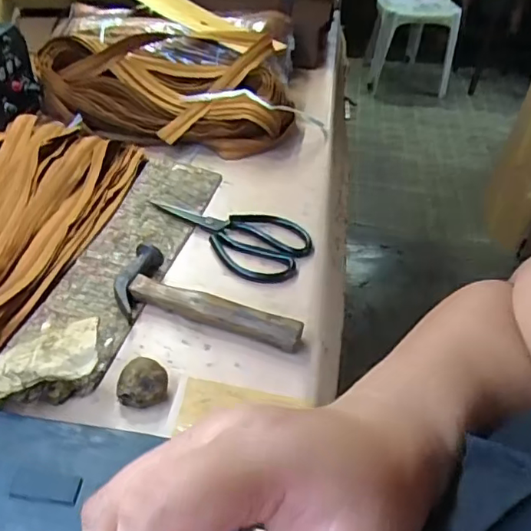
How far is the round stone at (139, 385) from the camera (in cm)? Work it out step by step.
Opposite edges: (116, 383), (168, 383)
Actual size across the line of sight ≈ 4.5 cm
Apparent size = 168 - 116 = 52 px
Focal length ≈ 550 px
Distance from the camera = focal length · actual size / apparent size = 550 · 4.5 / 52 = 47.6 cm
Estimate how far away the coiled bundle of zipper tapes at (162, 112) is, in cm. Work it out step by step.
Opposite edges: (43, 95), (288, 95)
Actual size across the line of sight ≈ 37.8 cm
Apparent size = 288 - 43 = 245 px
Distance from the camera = focal length · actual size / apparent size = 550 · 37.8 / 245 = 84.9 cm
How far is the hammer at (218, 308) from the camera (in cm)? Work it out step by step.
Opposite edges: (125, 265), (294, 351)
Actual size across the line of sight ≈ 19.6 cm
Apparent size = √((294 - 125)² + (351 - 265)²) = 190 px
Distance from the camera = focal length · actual size / apparent size = 550 · 19.6 / 190 = 56.7 cm
